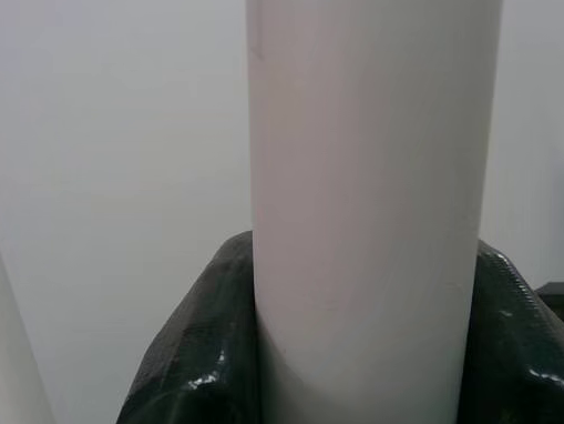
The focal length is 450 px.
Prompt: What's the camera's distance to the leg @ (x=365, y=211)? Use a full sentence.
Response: The leg @ (x=365, y=211) sits 56 mm from the camera.

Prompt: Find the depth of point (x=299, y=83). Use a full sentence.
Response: The range from the camera to point (x=299, y=83) is 57 mm.

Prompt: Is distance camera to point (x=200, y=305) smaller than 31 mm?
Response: no

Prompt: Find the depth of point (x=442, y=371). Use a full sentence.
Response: Seen from the camera, point (x=442, y=371) lies at a depth of 61 mm.

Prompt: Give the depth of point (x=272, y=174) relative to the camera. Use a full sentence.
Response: Point (x=272, y=174) is at a depth of 61 mm.

